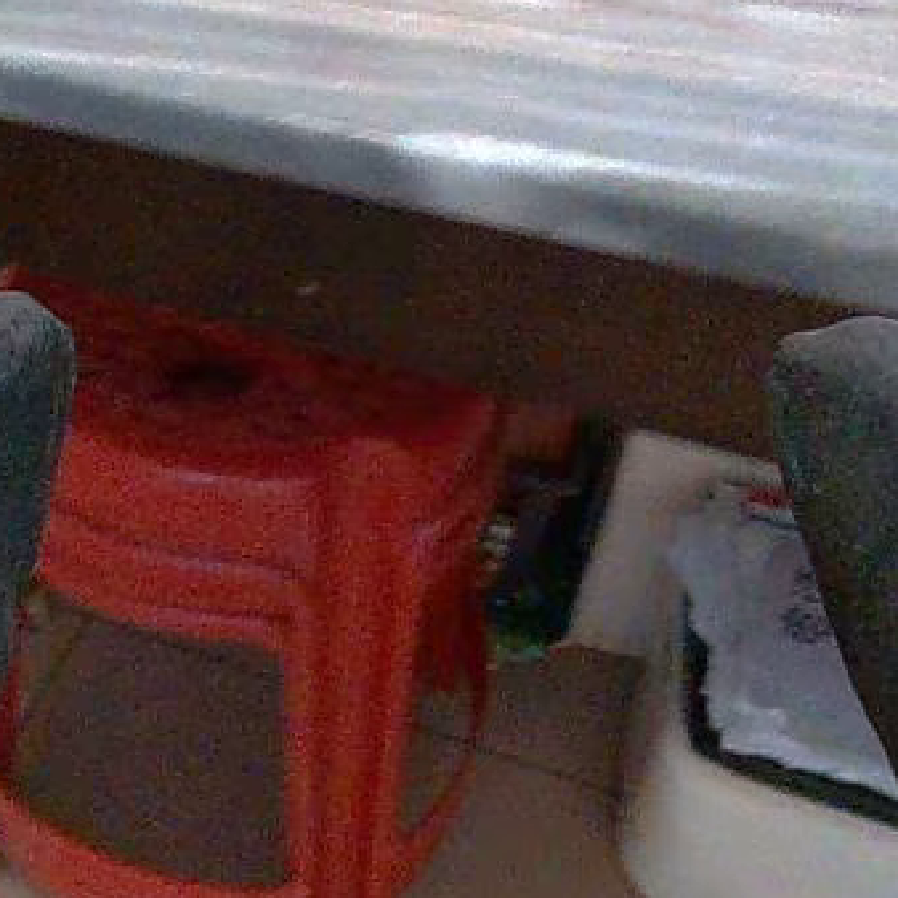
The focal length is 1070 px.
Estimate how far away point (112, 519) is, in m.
0.512
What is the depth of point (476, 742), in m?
0.872
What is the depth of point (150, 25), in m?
0.268
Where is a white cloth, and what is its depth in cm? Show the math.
Position in the image: (779, 694)
Endpoints: (705, 503), (812, 772)
Size in the image = √((812 − 705)² + (772 − 503)²) = 289 px
Physical size ≈ 18.4 cm
Distance = focal length × physical size ÷ size in the image = 1070 × 18.4 ÷ 289 = 68.1 cm
